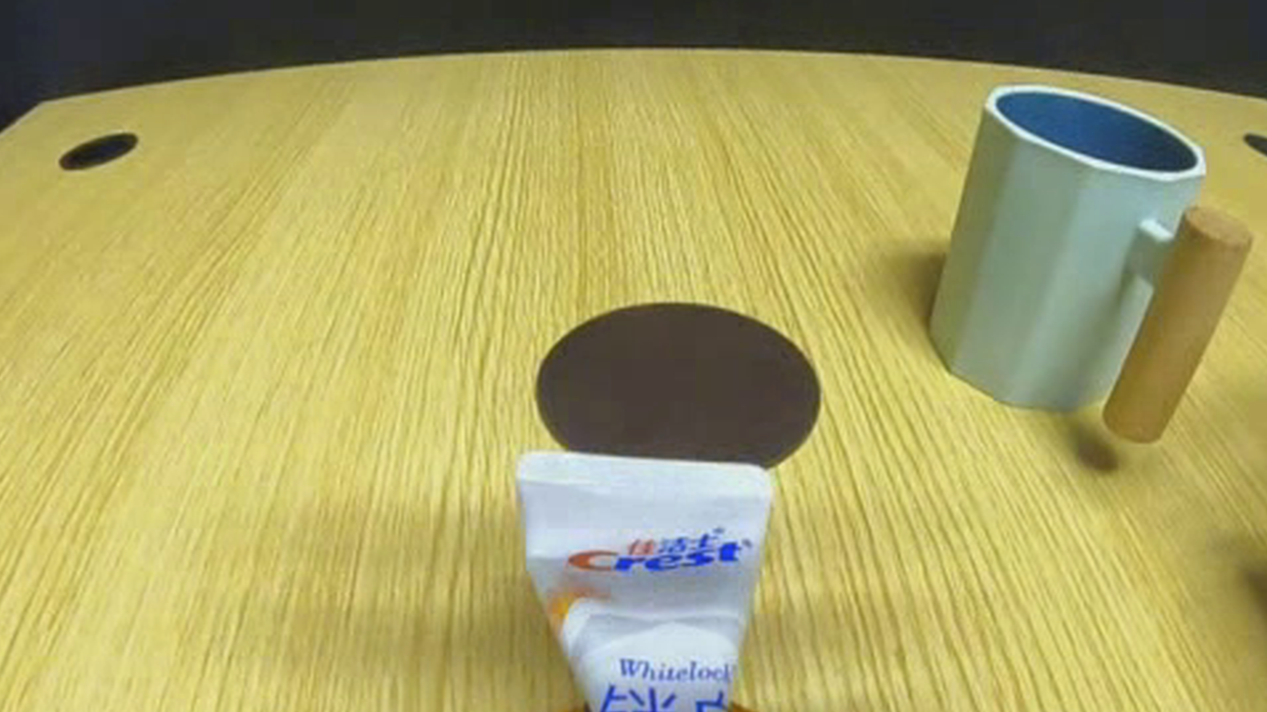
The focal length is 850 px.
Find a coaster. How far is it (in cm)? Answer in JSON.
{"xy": [678, 383], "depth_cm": 26.5}
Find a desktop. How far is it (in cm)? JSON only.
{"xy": [70, 553], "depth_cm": 19.9}
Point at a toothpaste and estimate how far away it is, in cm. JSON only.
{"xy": [649, 617], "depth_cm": 13.7}
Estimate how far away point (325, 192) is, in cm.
36.5
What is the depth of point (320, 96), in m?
0.464
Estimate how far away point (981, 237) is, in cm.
24.5
